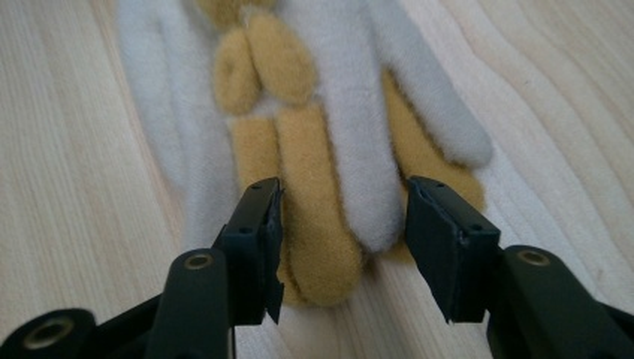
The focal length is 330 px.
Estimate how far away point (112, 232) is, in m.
0.129
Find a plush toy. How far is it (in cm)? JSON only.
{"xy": [293, 90], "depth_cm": 10.8}
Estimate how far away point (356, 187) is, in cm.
9.9
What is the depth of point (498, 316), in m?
0.065
